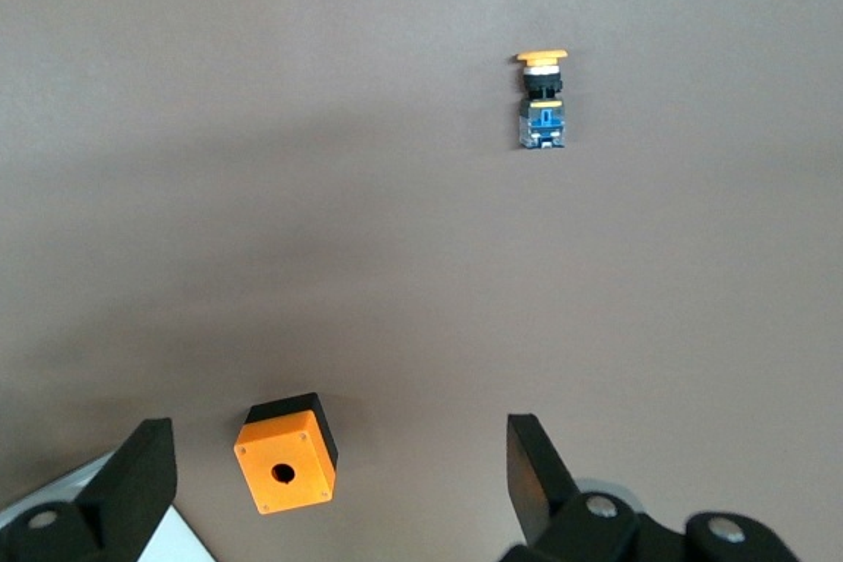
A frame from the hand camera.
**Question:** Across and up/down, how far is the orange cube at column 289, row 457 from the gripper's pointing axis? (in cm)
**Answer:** 6.7 centimeters left, 19.4 centimeters down.

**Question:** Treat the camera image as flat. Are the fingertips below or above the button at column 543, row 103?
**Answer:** Below.

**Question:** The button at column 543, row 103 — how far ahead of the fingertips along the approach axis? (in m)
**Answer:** Around 0.303 meters.

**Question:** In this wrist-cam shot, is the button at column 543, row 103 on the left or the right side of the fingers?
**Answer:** Right.

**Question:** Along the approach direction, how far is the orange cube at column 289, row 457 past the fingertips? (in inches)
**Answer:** Around 12.9 inches.

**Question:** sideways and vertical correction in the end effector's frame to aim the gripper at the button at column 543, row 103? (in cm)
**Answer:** 14.6 centimeters right, 11.9 centimeters up.

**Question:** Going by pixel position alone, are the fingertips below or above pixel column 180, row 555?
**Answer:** Above.

